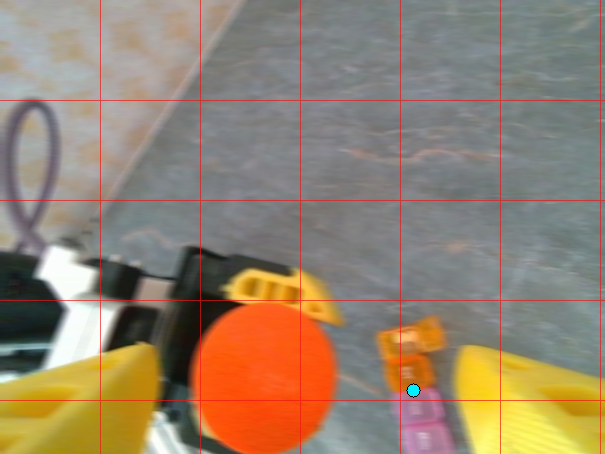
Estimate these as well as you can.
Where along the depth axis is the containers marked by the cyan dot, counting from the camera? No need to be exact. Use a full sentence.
In this image, the depth of the containers marked by the cyan dot is roughly 34cm.

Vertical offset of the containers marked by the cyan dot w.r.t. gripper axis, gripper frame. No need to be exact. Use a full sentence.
In the end effector frame, the vertical misalignment between the approach axis and the containers marked by the cyan dot is 21cm down.

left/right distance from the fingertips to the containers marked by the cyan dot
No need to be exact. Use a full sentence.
The left/right gap between the gripper fingers and the containers marked by the cyan dot measures 10cm right.

